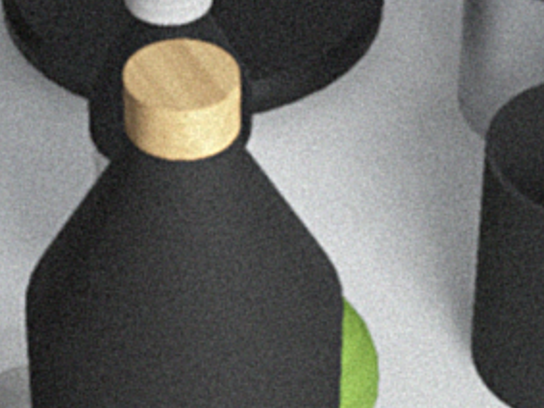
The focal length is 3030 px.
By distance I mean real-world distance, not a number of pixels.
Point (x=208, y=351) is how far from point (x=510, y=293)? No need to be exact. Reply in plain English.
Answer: Between point (x=510, y=293) and point (x=208, y=351), the distance is 319 mm.
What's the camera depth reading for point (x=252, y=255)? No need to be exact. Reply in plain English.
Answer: The distance between the lens and point (x=252, y=255) is 808 mm.
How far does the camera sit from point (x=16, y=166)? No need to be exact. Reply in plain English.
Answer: Looking through the camera, point (x=16, y=166) is about 1247 mm away.
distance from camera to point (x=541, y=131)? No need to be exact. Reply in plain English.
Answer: In this image, the depth of point (x=541, y=131) is roughly 1141 mm.
